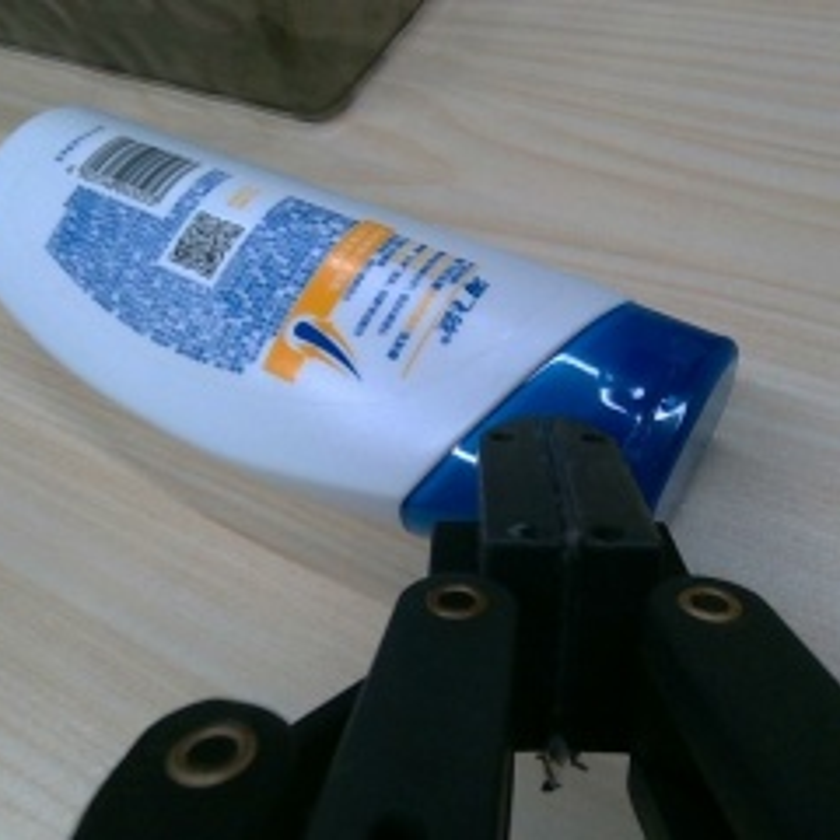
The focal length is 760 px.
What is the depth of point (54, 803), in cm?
13.3
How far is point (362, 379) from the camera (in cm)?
13.0
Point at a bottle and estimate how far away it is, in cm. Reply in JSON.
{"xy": [323, 337], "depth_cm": 13.3}
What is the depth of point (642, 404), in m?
0.12
